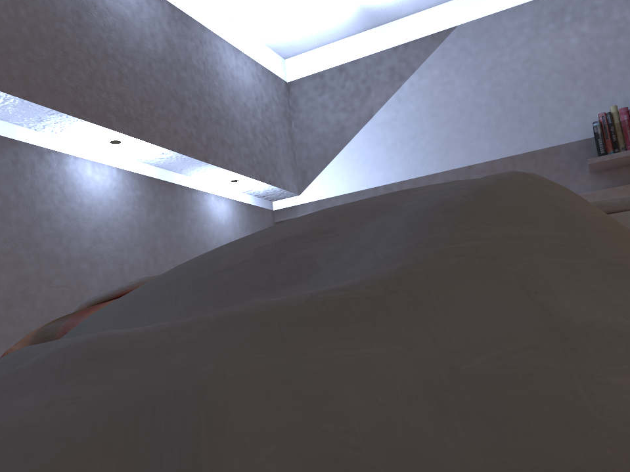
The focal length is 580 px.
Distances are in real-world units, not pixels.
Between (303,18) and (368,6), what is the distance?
1.36 feet

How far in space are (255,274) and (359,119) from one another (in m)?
3.61

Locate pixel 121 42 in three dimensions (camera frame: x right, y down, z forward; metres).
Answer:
(-0.88, -0.88, 2.66)

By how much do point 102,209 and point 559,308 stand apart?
8.69 feet

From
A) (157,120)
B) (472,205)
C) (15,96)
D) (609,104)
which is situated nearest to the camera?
(472,205)

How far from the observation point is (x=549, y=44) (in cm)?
337

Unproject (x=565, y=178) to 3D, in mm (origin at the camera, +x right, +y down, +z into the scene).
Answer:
(1403, -324, 3258)

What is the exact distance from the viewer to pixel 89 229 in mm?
2588

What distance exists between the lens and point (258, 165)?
141 inches

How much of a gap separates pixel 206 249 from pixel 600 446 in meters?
3.19

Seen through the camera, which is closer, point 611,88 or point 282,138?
point 611,88

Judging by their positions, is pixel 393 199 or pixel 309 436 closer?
pixel 309 436

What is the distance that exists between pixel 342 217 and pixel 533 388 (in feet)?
0.69

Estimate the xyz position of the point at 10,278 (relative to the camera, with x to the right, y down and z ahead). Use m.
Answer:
(-1.15, 0.16, 2.20)

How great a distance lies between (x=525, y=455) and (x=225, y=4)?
3.58 metres

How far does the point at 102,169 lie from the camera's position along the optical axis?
273cm

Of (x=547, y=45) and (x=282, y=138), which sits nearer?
(x=547, y=45)

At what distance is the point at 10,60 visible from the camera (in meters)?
2.12

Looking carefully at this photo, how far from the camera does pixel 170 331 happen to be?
0.26 meters

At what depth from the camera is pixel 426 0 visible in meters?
3.64

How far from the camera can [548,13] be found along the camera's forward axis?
134 inches

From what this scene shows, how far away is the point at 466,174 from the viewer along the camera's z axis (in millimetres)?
3513

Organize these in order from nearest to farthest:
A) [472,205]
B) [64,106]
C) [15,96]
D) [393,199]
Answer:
[472,205] < [393,199] < [15,96] < [64,106]
